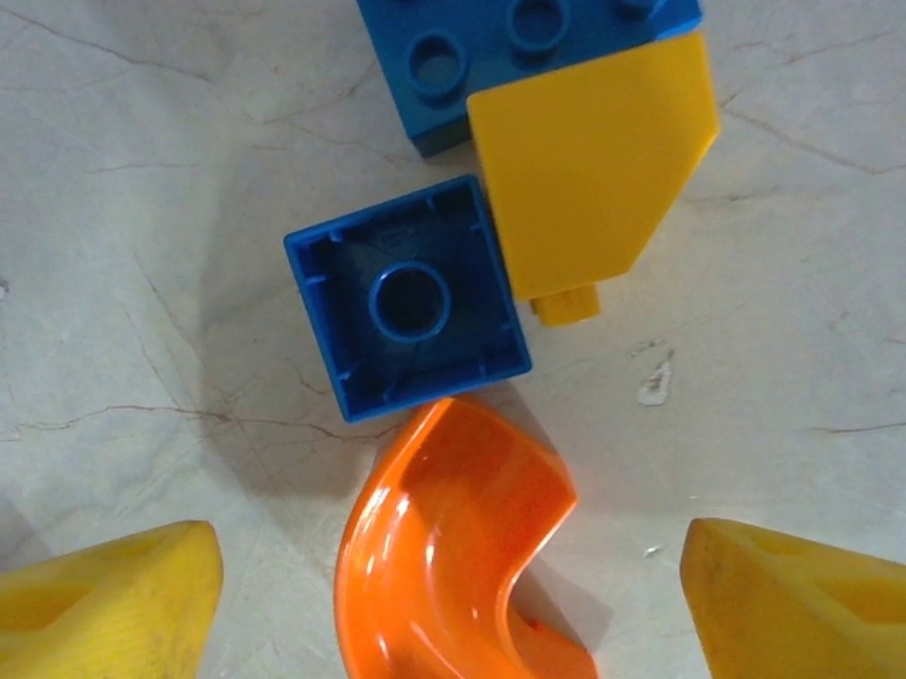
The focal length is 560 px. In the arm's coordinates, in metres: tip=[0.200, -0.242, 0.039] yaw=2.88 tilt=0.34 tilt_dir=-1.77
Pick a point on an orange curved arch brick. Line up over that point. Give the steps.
Orange curved arch brick: at (463, 498)
Where the gripper would land: (450, 526)
Error right in the image: about 0.003 m
Error up in the image: about 0.006 m
Image right, in the arm's axes = (cos(yaw), sin(yaw)) = (cos(2.88), sin(2.88)) = (-0.966, 0.259)
Image up, in the arm's axes = (-sin(yaw), cos(yaw)) = (-0.259, -0.966)
Move = error right * image right + error up * image up = 0.003 * (-0.966, 0.259) + 0.006 * (-0.259, -0.966) = (-0.004, -0.005) m
Goal = tip + move = (0.200, -0.242) + (-0.004, -0.005) = (0.196, -0.247) m
Length of the move = sqrt((-0.004)^2 + (-0.005)^2) = 0.006 m
Lined up to begin with (within 0.02 m)? 0.006 < 0.02, so yes
